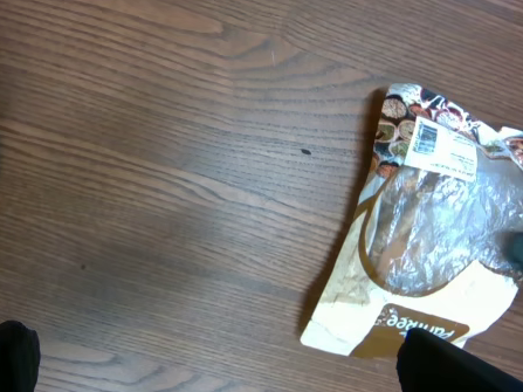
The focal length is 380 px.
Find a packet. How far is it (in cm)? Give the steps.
Position in the image: (422, 275)
Opposite edges: (356, 213), (512, 268)
Apparent size = √((512 − 356)² + (268 − 213)²) = 165 px
Actual size ≈ 12.0 cm
Distance from the camera = focal length × actual size ÷ apparent size = 380 × 12.0 ÷ 165 = 27.6 cm
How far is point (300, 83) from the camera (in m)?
0.312
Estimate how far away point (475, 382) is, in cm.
6.9
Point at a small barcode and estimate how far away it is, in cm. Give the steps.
Position in the image: (428, 132)
Opposite edges: (422, 154), (429, 126)
Apparent size = √((429 − 422)² + (154 − 126)²) = 29 px
Actual size ≈ 2.3 cm
Distance from the camera = focal length × actual size ÷ apparent size = 380 × 2.3 ÷ 29 = 30.1 cm
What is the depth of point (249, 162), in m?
0.312
